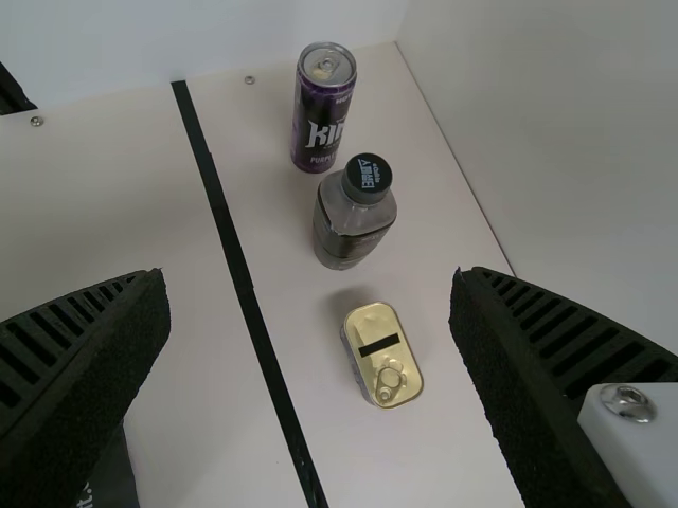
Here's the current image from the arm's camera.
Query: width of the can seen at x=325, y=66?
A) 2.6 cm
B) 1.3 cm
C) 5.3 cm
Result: C
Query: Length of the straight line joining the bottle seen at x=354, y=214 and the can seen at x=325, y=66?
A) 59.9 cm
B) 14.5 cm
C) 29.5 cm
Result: B
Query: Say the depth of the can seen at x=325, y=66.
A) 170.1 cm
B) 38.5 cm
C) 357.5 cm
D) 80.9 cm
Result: B
